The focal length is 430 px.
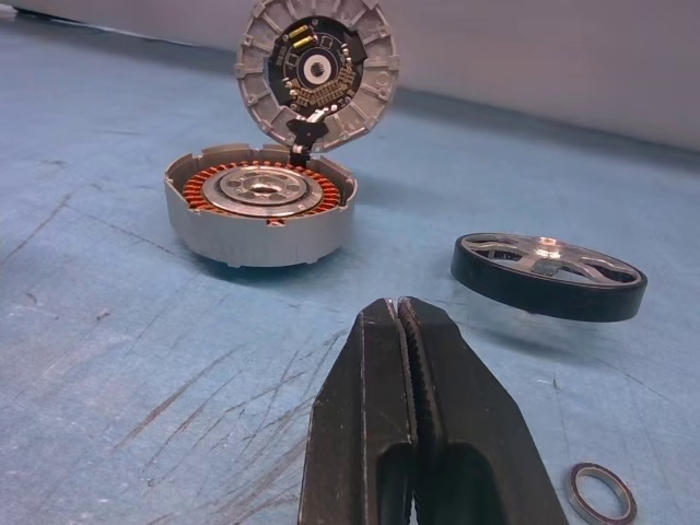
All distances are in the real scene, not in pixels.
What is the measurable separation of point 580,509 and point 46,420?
0.545ft

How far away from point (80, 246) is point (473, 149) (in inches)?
12.93

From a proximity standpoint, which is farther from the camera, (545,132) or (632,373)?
(545,132)

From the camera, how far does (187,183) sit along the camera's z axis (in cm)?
21.4

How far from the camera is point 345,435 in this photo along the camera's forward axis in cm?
6.1

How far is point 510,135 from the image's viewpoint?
0.457 m

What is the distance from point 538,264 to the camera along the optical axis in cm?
20.2

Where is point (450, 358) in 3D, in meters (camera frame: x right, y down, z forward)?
(0.018, 0.016, 0.074)

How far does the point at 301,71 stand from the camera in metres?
0.242

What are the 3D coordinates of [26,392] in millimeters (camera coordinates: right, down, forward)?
(-103, 42, 140)

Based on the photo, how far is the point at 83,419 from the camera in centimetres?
13.5

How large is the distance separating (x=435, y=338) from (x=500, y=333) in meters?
0.129

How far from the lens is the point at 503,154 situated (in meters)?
0.400

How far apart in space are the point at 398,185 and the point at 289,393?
0.196m

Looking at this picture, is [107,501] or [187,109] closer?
[107,501]

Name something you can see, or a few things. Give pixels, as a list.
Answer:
- small metal ring (601, 491)

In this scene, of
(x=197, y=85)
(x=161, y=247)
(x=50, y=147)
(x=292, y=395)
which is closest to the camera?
(x=292, y=395)

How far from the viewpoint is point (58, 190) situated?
0.796 ft
